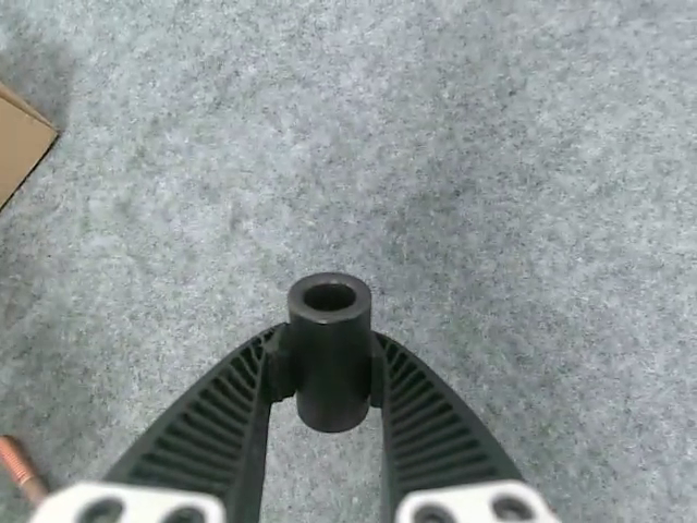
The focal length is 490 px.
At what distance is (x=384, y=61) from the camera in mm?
251

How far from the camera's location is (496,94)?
0.235 m

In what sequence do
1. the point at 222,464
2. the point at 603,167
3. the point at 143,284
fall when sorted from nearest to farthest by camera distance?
1. the point at 222,464
2. the point at 603,167
3. the point at 143,284

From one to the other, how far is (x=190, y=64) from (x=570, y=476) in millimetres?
269

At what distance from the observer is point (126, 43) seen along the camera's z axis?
289 millimetres

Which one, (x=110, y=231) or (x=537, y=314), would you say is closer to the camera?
(x=537, y=314)

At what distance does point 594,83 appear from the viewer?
0.226 meters

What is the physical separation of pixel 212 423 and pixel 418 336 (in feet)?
0.438

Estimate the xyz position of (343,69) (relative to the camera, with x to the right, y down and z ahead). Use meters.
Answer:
(0.000, -0.096, 0.255)

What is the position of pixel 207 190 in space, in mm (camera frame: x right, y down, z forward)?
(-69, -33, 253)

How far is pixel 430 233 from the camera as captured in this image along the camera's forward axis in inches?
8.85

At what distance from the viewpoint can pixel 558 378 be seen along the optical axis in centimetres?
19.9

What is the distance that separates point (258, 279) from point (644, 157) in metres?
0.179

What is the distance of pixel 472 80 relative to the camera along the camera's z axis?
0.239 m

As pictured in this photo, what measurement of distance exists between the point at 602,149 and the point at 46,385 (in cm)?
28.3

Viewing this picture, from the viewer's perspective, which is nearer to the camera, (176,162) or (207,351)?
(207,351)

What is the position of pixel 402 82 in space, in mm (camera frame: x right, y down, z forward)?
(29, -86, 246)

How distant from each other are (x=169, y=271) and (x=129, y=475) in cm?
17.8

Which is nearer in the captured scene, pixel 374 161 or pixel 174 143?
pixel 374 161

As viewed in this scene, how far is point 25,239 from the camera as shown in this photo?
26.9 cm

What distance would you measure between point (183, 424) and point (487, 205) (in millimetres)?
170

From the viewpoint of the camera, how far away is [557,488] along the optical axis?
7.47 inches

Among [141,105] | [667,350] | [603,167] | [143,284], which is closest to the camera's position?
[667,350]
